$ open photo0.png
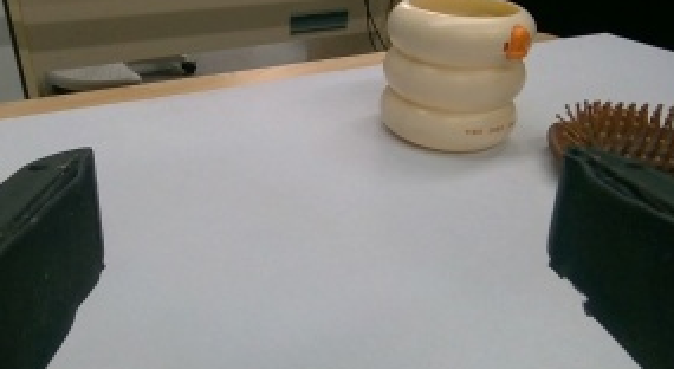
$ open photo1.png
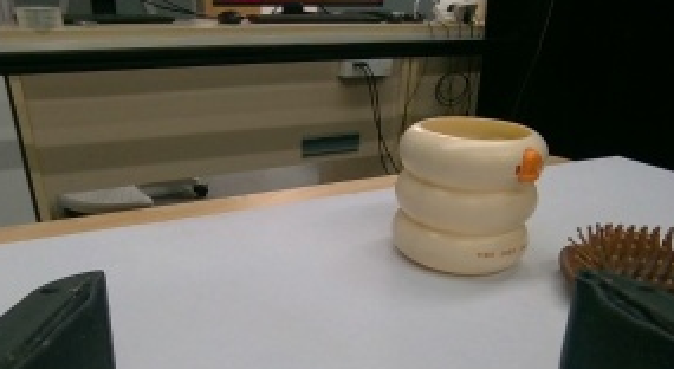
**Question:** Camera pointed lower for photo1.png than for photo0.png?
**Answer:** No.

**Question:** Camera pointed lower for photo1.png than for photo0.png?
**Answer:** No.

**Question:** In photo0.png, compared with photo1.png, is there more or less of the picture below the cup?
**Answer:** More.

